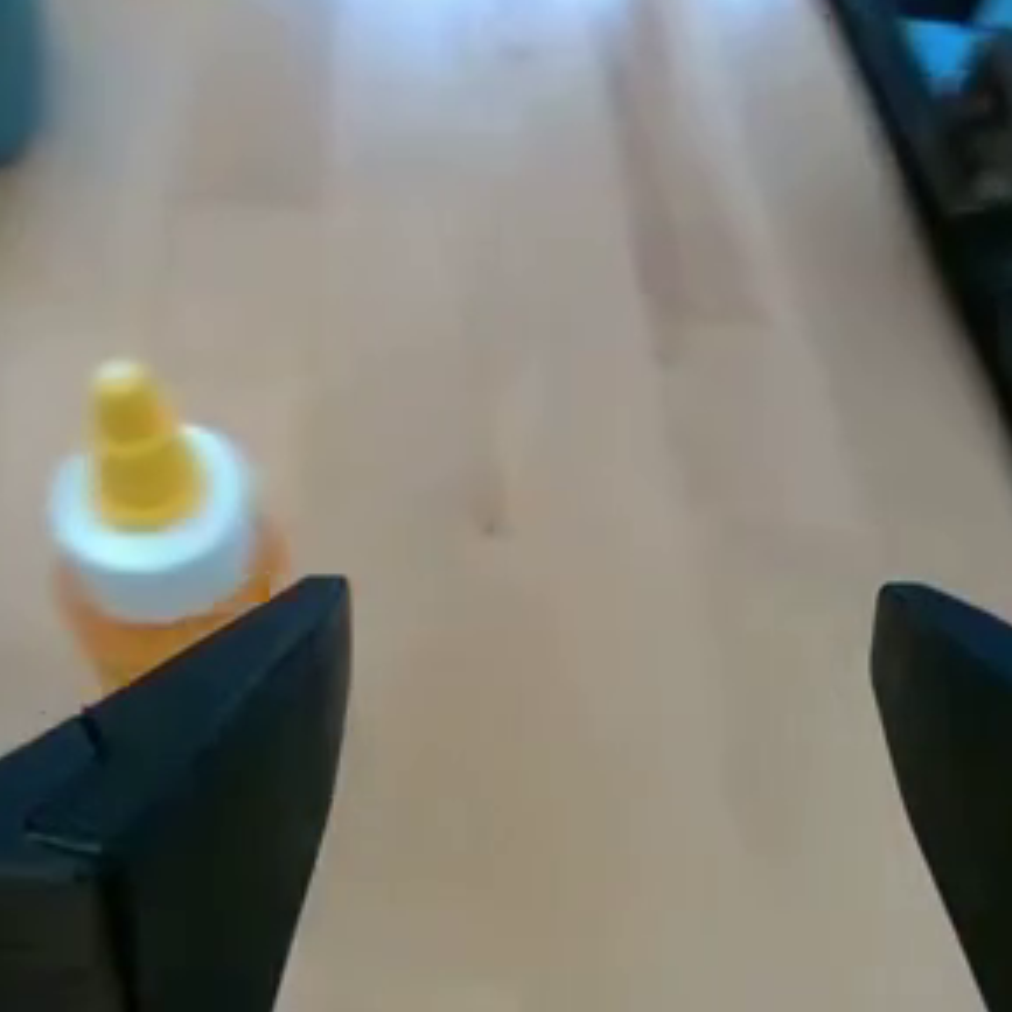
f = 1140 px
[request] How long is the yellow cap at (138, 453), as best you can tell in centimeters? No need to be exact.
[reply] 2 cm.
[request] What distance is the yellow cap at (138, 453) from the camera at in centimeters? No need to be exact.
[reply] 15 cm.
